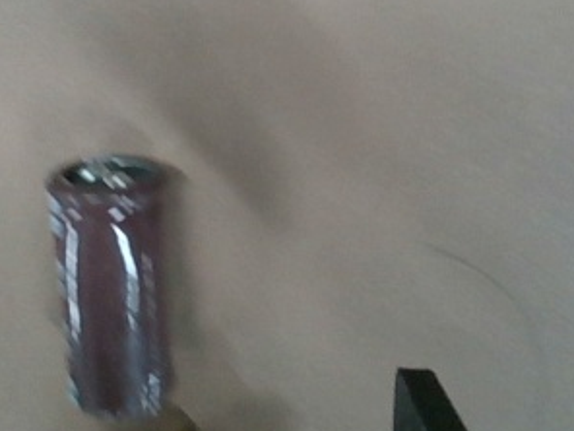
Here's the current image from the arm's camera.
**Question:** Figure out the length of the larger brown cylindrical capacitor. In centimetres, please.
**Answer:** about 6.5 cm

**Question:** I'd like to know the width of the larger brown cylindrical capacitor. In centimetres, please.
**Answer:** about 2.5 cm

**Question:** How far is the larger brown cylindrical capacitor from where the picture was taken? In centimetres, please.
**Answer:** about 17.7 cm

